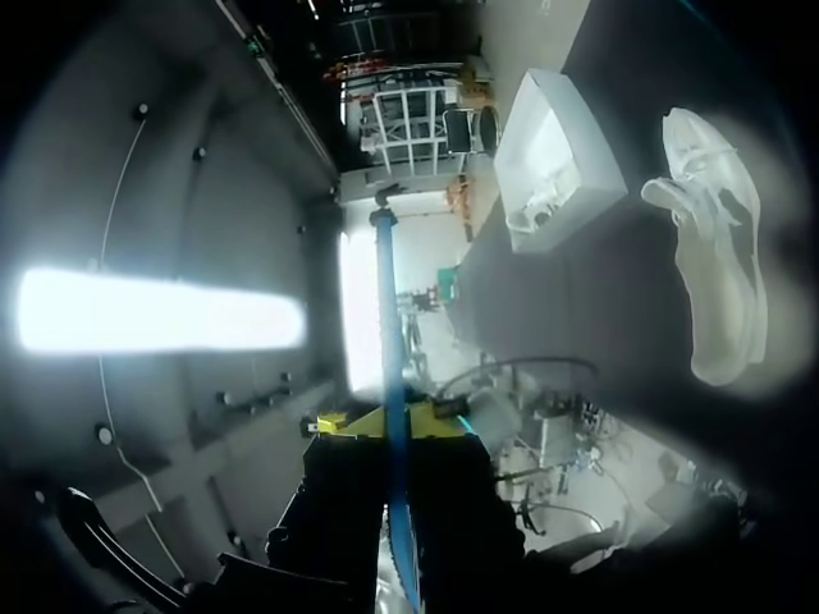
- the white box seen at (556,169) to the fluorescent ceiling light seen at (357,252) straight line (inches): 189.4
